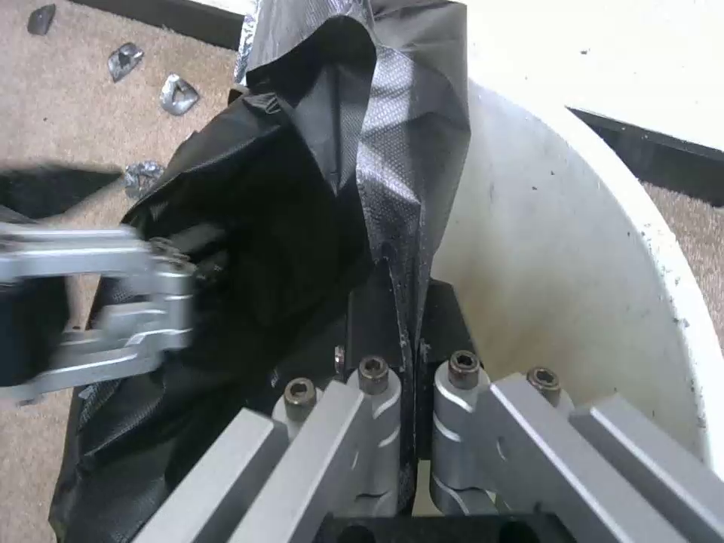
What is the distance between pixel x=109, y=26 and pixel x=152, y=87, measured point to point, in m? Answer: approx. 0.159 m
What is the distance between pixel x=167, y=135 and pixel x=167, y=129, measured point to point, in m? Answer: approx. 0.009 m
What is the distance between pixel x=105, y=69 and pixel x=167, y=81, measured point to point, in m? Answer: approx. 0.125 m
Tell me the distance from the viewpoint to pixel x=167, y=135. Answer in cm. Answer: approx. 56.0 cm
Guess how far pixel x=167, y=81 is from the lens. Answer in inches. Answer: approx. 23.3 in
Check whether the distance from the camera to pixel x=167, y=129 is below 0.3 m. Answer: no
